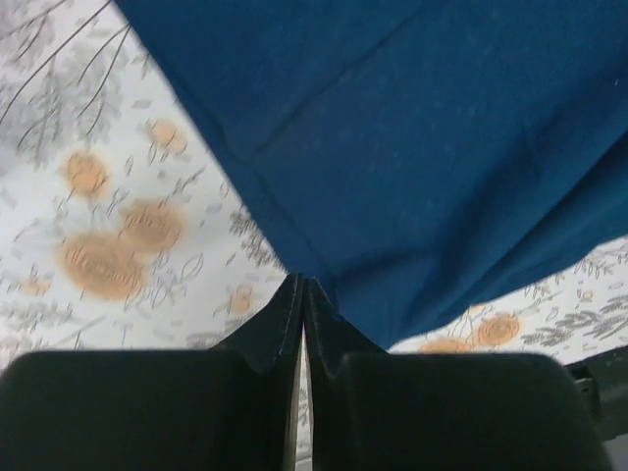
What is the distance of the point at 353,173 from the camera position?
0.591 feet

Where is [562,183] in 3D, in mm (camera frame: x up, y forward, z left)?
(26, 177, -119)

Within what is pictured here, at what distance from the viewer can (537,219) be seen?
183mm

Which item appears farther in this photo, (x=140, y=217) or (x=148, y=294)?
(x=148, y=294)

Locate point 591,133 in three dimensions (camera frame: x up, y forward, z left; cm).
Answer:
(4.7, 16.9, -12.7)

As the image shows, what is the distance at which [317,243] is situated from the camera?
0.658 ft

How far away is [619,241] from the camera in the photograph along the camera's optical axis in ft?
0.70

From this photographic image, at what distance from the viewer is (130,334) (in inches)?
9.40

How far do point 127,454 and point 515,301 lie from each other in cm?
25.3

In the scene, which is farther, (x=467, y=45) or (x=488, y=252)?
(x=488, y=252)

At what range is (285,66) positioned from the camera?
15.2 cm

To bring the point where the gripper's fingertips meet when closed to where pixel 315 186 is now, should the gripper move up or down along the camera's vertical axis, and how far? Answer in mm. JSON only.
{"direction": "up", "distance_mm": 43}

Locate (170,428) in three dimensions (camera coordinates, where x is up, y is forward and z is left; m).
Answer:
(-0.015, 0.030, 0.011)

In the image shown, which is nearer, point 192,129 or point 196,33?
point 196,33

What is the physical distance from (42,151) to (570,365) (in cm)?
35.1

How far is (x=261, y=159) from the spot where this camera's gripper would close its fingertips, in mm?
63

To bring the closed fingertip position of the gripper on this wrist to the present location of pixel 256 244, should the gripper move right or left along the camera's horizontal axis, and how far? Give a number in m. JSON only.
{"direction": "left", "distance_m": 0.025}

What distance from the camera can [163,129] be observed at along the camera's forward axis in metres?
0.17

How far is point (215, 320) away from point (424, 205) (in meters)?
0.14

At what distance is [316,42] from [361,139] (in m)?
0.04

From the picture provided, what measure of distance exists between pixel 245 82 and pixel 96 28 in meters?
0.06

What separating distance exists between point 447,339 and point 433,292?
0.06m

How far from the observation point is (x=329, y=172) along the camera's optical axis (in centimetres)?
18.0

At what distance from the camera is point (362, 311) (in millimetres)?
217

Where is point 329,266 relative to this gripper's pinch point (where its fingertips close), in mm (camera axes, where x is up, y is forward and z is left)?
(3, 60, -14)

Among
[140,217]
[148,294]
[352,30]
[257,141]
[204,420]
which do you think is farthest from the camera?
[148,294]

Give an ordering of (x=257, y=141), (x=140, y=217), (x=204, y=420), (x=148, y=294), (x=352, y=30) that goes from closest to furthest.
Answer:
1. (x=204, y=420)
2. (x=352, y=30)
3. (x=257, y=141)
4. (x=140, y=217)
5. (x=148, y=294)
